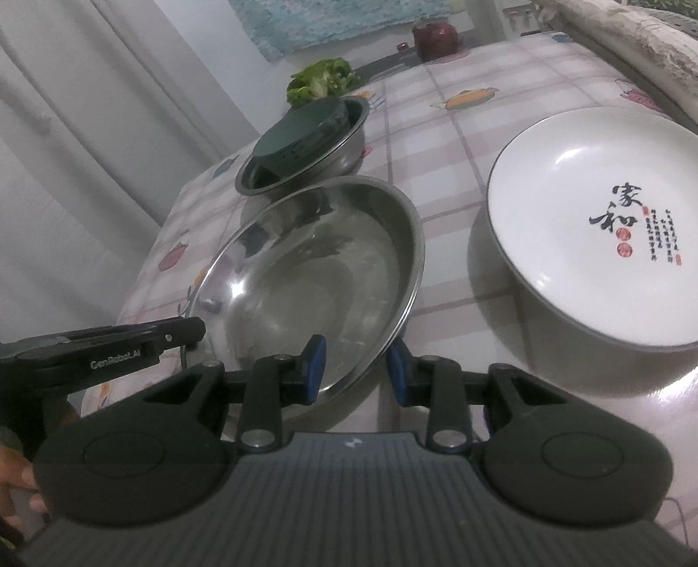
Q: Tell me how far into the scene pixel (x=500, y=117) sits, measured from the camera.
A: 26.8 centimeters
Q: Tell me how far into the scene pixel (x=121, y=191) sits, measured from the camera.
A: 111.0 centimeters
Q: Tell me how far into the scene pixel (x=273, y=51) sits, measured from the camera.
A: 178.4 centimeters
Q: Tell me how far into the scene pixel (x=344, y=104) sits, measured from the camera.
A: 32.0 centimeters
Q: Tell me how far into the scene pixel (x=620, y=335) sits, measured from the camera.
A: 9.4 centimeters
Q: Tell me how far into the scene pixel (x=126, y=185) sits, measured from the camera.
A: 116.2 centimeters
